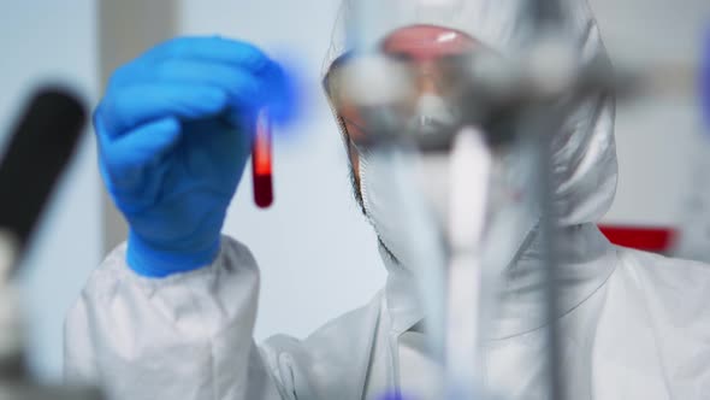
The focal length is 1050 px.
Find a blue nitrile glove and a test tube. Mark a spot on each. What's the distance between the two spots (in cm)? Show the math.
Blue nitrile glove: at (183, 143), depth ~ 73.6 cm
Test tube: at (262, 162), depth ~ 75.0 cm
Difference in the image plane ~ 5.6 cm
Depth difference = 75.0 - 73.6 = 1.4 cm
Total distance = sqrt(difference in the image plane**2 + depth difference**2) = sqrt(5.6**2 + 1.4**2) = 5.8 cm
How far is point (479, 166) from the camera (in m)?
0.555
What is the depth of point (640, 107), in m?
0.485
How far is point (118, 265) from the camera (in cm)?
78.1
